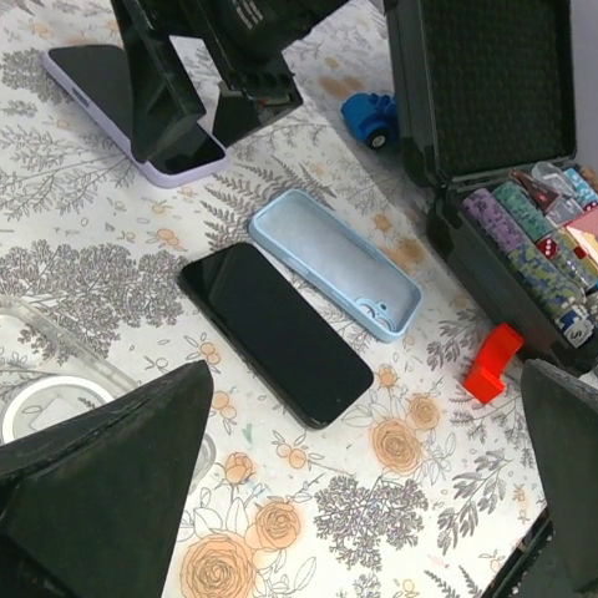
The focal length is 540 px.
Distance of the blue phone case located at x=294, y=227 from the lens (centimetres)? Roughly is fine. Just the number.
45
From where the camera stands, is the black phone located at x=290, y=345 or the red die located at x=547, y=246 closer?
black phone
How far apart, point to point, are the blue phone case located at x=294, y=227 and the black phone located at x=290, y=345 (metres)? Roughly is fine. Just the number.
0.12
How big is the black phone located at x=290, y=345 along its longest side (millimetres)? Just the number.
146
